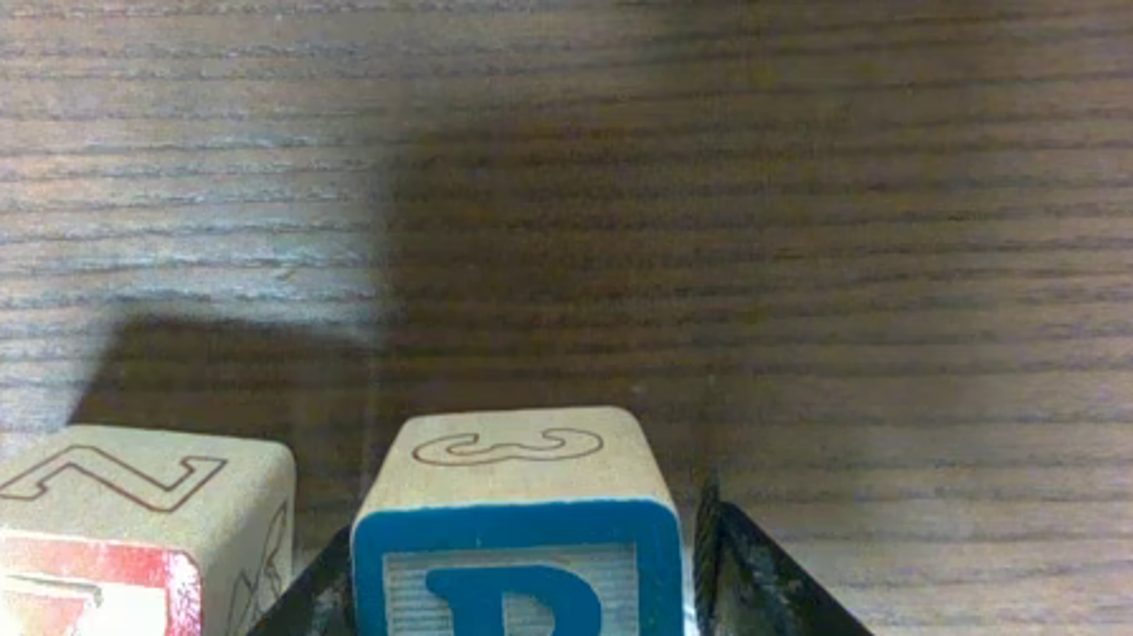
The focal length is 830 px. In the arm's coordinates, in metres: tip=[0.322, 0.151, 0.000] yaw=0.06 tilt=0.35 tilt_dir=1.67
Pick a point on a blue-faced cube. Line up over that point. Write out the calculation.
Blue-faced cube: pixel (515, 523)
Where the gripper would land: (520, 592)
Error right in the picture ≈ 0.000 m
Error up in the picture ≈ 0.016 m
Picture right, in the arm's axes = (cos(yaw), sin(yaw)) = (cos(0.06), sin(0.06)) = (0.998, 0.060)
Picture up, in the arm's axes = (-sin(yaw), cos(yaw)) = (-0.060, 0.998)
Move = error right × picture right + error up × picture up = 0.000 × (0.998, 0.060) + 0.016 × (-0.060, 0.998) = (-0.001, 0.016) m
Target = tip + move = (0.322, 0.151) + (-0.001, 0.016) = (0.321, 0.167) m
Length of the move = √((-0.001)² + 0.016²) = 0.016 m
Lined up to begin with (within 0.02 m)? 0.016 < 0.02, so yes
